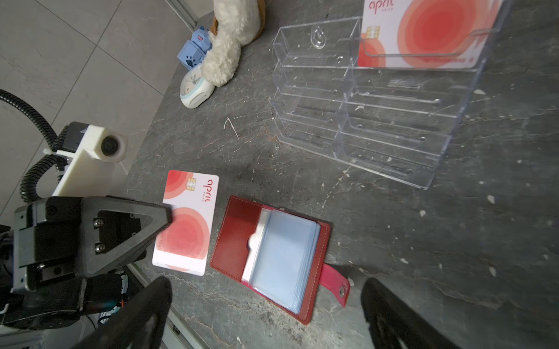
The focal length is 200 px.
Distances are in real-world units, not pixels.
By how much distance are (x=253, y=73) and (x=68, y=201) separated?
358mm

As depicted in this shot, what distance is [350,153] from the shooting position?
24.9cm

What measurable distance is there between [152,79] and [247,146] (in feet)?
1.781

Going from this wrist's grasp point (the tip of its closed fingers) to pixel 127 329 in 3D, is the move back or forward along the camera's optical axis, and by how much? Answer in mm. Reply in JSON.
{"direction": "back", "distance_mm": 29}

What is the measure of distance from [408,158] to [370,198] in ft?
0.188

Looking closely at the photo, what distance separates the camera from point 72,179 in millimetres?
192

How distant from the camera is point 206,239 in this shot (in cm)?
17.7

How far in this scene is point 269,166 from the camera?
1.020 feet

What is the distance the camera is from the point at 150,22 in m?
0.641

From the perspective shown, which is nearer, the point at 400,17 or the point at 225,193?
the point at 400,17

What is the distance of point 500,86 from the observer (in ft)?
0.631

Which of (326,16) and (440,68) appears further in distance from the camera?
(326,16)

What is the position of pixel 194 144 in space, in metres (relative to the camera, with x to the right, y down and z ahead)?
(-0.165, -0.063, 0.443)

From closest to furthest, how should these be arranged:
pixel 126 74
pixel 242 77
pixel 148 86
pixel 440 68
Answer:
pixel 440 68 → pixel 242 77 → pixel 126 74 → pixel 148 86

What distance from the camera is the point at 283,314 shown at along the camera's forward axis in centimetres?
23.0

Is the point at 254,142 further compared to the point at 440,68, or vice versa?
the point at 254,142

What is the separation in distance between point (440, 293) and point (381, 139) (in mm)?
151

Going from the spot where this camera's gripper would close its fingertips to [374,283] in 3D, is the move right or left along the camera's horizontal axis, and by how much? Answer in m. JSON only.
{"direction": "right", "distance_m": 0.048}

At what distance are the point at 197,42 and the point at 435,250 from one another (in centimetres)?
60.1

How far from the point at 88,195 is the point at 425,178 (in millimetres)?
350

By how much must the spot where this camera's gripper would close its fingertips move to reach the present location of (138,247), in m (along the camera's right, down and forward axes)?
(-0.118, 0.013, 0.088)

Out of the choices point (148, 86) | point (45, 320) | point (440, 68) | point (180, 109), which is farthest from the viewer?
point (148, 86)

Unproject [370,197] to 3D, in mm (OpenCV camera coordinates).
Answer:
(116, 25, 221)

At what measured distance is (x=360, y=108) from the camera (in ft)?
0.857

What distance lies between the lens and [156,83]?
0.682 meters

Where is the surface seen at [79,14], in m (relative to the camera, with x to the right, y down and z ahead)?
(-0.494, -0.395, 0.514)

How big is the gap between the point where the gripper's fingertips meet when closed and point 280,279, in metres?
0.157
